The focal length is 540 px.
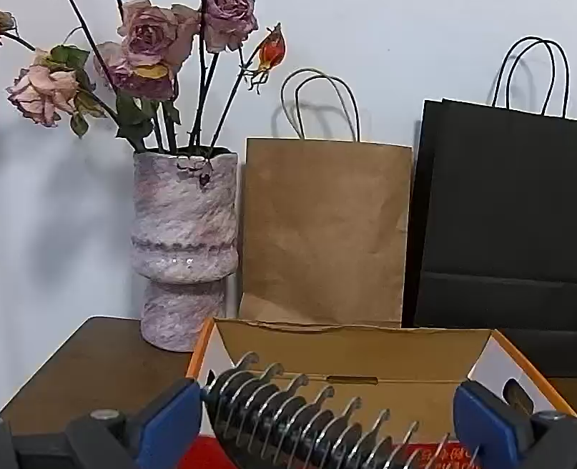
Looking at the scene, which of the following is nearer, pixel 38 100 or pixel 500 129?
pixel 38 100

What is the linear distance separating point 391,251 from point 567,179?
0.756ft

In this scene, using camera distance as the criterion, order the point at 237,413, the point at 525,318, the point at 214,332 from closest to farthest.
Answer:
the point at 237,413
the point at 214,332
the point at 525,318

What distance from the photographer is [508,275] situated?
58.7cm

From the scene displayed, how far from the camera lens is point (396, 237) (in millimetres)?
632

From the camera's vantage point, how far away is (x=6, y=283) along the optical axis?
29.37 inches

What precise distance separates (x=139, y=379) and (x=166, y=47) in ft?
1.134

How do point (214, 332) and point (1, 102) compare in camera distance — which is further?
point (1, 102)

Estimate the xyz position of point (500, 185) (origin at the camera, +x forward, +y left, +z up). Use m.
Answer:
(0.572, -0.240, 0.057)

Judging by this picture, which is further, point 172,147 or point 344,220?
point 344,220

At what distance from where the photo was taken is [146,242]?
1.938 feet

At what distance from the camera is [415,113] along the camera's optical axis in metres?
0.662

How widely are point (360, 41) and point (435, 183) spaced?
214 millimetres

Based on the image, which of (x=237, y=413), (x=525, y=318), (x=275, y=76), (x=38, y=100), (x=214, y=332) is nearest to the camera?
(x=237, y=413)

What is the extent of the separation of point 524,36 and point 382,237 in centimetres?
33.7

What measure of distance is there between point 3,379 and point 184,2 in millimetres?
658

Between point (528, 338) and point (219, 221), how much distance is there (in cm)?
39.7

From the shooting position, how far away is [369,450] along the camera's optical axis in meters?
0.126

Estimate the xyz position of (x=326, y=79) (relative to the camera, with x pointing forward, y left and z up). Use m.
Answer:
(0.659, -0.046, 0.198)

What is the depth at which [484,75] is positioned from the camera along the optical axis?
25.41 inches

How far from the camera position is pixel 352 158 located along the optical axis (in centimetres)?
62.4

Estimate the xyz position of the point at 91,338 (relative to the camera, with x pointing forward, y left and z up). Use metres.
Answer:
(0.646, 0.256, -0.131)

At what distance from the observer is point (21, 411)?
1.512 ft
